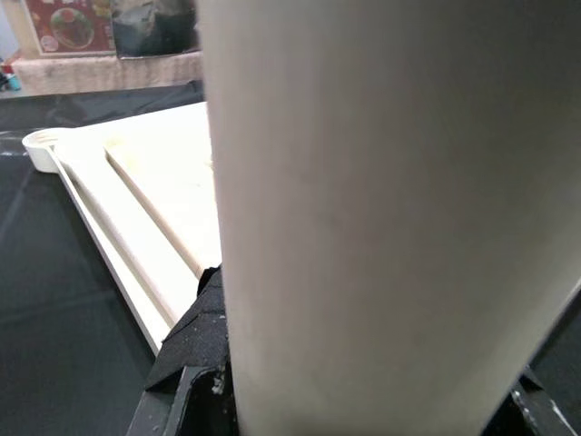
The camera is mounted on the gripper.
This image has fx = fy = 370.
[request] How far off is the spot at (27, 287) from whoever took this picture (metres)?
[reply] 0.289 m
[request] Can you tell if the spot at (64, 305) is more than 0.4 m away from the camera?
[reply] no
[request] What distance is the spot at (507, 201) from the camera at (metres)?
[reply] 0.044 m
[request] How far does the spot at (153, 14) lie from the point of view of this shot (metres)?
[reply] 0.887 m
[request] What's the straight distance from the spot at (153, 14) over to the spot at (507, 201) (metres)?
[reply] 1.034 m
[request] Compute the norm of the vector from the spot at (20, 182) to the spot at (64, 305). I need it in metres.
[reply] 0.218 m
